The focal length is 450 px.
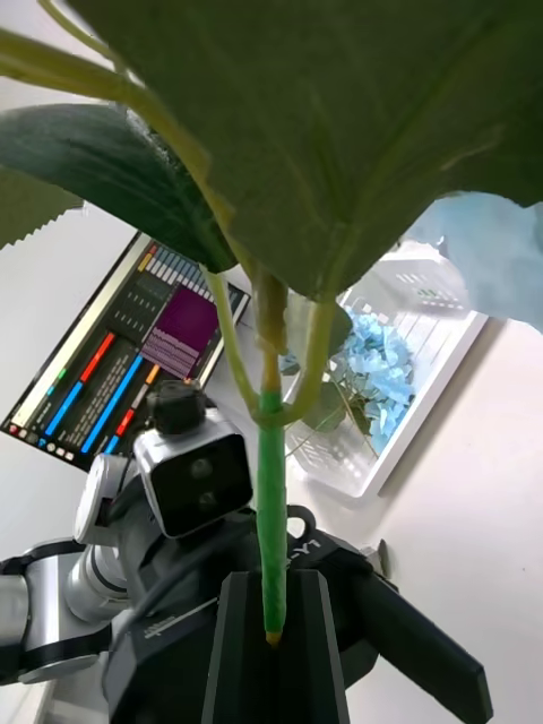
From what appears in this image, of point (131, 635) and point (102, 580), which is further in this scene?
point (102, 580)

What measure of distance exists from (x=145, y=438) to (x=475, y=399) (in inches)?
19.70

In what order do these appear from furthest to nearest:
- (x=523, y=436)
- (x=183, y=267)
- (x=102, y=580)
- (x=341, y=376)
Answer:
(x=183, y=267), (x=341, y=376), (x=523, y=436), (x=102, y=580)

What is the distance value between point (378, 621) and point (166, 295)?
200.4cm

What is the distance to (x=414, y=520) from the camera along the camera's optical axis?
1.831 feet

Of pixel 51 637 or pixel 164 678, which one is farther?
pixel 51 637

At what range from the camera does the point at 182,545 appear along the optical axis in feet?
0.70

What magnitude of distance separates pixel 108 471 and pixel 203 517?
0.15 metres

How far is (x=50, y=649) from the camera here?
1.387ft

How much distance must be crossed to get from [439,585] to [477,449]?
0.16 metres

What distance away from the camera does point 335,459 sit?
754 mm

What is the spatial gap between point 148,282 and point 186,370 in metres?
0.44

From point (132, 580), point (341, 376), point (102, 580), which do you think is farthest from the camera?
point (341, 376)

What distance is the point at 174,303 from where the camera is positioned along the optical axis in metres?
2.08

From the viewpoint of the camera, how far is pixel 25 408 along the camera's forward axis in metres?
1.82

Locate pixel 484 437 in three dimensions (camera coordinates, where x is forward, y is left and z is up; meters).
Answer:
(0.524, -0.260, -0.087)

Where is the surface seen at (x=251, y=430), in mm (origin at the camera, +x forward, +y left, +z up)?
(2394, 75, -359)

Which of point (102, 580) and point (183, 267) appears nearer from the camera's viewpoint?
point (102, 580)

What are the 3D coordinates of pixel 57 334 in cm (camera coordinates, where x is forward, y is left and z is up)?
(196.3, 92.4, 13.0)

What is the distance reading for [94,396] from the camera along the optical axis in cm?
192.1

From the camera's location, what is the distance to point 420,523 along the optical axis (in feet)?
1.79

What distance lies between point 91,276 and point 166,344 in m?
0.47

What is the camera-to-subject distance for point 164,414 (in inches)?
7.05
